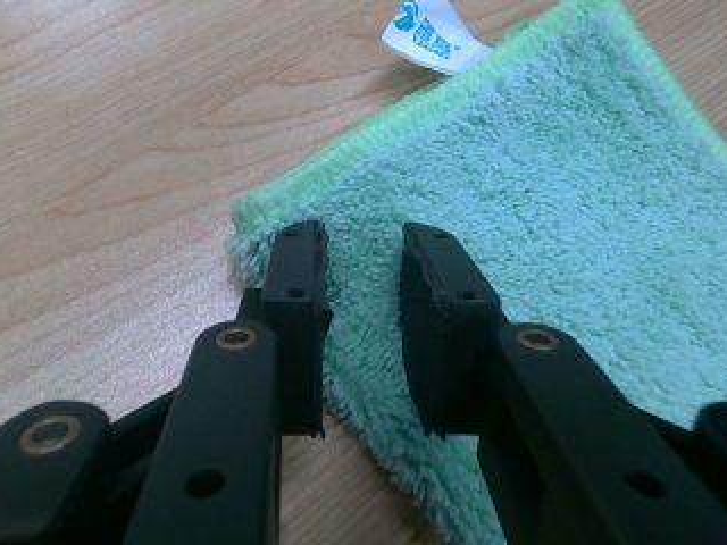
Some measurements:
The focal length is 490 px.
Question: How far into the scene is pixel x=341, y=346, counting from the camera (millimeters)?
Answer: About 96 mm

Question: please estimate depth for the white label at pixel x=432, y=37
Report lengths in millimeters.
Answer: About 126 mm

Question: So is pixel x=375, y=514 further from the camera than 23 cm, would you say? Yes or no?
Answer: No

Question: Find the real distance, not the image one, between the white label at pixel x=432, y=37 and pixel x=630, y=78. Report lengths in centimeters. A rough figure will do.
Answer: About 5 cm

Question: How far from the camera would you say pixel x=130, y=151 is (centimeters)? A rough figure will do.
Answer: About 12 cm

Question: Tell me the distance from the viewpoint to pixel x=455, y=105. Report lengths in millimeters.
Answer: About 119 mm

